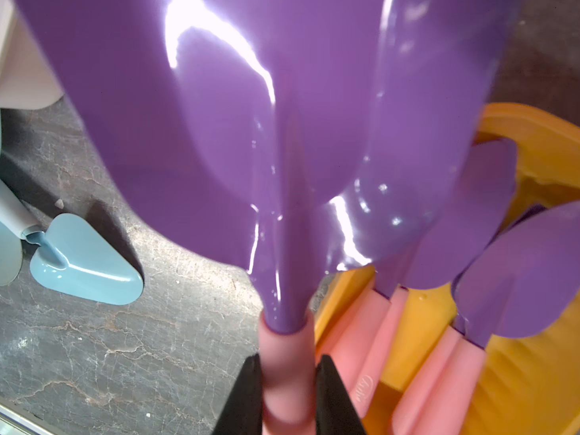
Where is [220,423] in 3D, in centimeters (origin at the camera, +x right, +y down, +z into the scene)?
(-1.7, 4.7, 6.5)

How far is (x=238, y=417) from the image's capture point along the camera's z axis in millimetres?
67

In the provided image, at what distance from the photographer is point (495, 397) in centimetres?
21.1

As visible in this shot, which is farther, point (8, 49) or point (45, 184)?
point (45, 184)

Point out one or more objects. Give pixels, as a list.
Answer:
- purple blade [241,131]

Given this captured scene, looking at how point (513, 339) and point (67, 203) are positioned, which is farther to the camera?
point (67, 203)

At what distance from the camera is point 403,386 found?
0.784 ft

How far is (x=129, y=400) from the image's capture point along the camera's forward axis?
27.6 cm

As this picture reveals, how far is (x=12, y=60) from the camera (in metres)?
0.163

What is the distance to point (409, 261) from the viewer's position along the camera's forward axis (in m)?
0.191

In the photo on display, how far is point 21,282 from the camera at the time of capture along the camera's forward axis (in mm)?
263

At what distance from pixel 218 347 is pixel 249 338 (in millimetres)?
32

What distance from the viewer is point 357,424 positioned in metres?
0.064

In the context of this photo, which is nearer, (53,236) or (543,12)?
(543,12)

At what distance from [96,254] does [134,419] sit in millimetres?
178

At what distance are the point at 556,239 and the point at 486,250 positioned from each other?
4.1 centimetres

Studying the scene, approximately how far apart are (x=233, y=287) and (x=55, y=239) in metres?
0.151

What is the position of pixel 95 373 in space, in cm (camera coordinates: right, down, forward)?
(-20.2, 15.1, 27.4)
